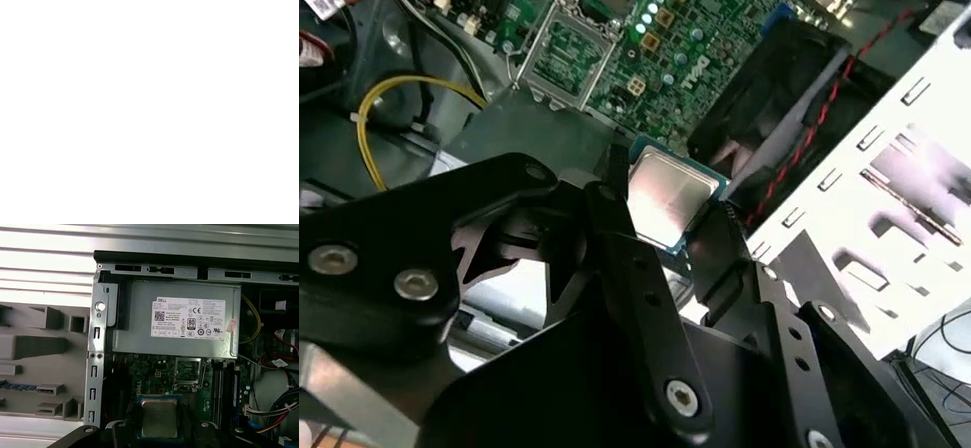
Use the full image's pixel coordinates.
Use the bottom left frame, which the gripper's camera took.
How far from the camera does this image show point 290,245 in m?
0.36

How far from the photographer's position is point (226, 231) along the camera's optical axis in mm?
360

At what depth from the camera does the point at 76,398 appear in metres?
0.34

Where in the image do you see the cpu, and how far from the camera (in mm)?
(159, 417), 150 mm

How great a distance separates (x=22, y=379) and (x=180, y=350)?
1.046 feet

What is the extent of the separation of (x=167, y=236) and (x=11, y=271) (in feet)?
1.04

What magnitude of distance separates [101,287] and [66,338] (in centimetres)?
20.5

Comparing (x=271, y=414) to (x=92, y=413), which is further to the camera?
(x=271, y=414)

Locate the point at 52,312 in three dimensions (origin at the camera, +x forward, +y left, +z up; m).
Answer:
(0.324, 0.172, 0.047)

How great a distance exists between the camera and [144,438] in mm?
151

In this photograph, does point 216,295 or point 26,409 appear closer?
point 216,295

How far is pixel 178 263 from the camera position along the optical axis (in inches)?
7.33

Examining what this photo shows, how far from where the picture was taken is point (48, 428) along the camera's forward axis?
1.143 feet

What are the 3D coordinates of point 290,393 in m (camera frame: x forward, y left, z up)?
(0.279, -0.214, -0.085)

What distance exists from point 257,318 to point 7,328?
1.420 feet

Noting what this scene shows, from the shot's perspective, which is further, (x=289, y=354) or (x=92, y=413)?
(x=289, y=354)

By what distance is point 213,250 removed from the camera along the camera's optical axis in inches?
14.13

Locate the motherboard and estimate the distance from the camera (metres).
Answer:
[154, 373], 0.336 metres

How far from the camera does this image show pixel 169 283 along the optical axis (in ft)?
0.64
